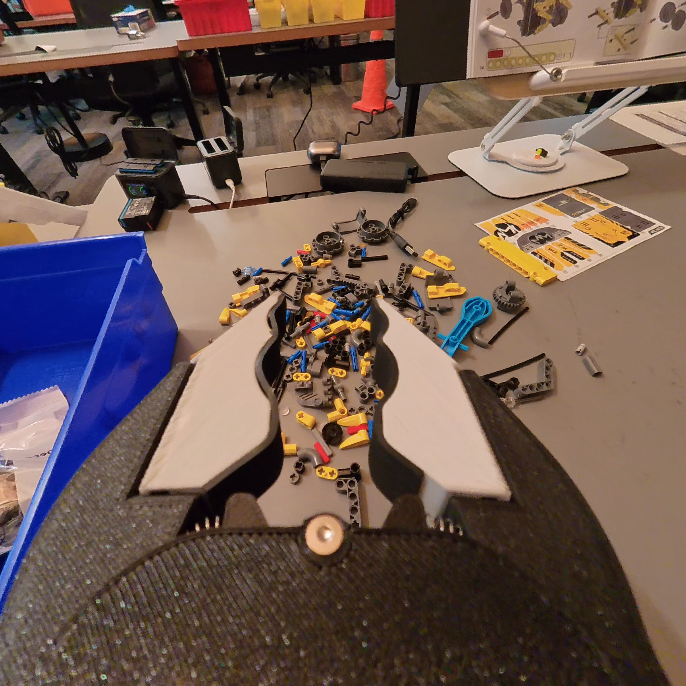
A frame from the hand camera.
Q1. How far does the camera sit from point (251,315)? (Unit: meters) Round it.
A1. 0.12

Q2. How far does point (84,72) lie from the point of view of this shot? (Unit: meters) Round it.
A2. 1.22

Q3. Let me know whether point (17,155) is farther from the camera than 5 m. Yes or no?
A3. No.

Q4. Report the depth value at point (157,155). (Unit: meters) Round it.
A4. 0.45

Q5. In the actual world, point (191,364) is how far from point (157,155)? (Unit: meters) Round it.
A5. 0.51

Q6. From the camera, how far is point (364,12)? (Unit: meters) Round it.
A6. 1.27

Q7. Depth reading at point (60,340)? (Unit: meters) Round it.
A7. 0.30

